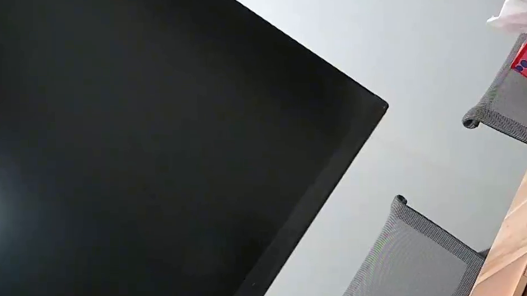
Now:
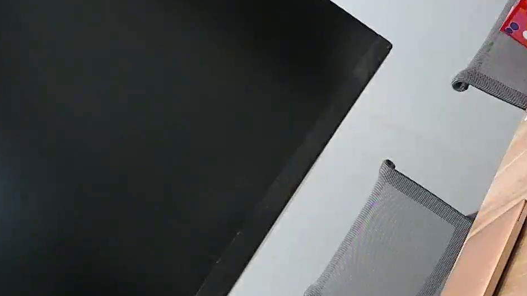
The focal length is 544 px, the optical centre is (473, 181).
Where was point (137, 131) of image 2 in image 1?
[120, 207]
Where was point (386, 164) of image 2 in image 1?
[398, 200]
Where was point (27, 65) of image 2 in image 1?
[11, 139]
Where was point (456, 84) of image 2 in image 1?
[466, 121]
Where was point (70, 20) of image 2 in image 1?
[55, 91]
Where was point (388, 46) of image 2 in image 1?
[384, 106]
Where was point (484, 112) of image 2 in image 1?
[499, 141]
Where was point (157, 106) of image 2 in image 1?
[142, 180]
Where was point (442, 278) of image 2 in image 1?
out of view
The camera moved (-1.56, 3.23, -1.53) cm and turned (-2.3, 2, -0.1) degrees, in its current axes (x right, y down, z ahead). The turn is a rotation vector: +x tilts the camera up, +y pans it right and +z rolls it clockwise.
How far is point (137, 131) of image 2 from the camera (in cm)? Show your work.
Same point in image 1: (120, 207)
Lens distortion: too large to triangulate
Depth by eye ≈ 31.0 cm
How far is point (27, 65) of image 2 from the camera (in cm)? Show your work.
Same point in image 1: (11, 139)
Lens distortion: too large to triangulate
Depth by eye ≈ 28.9 cm
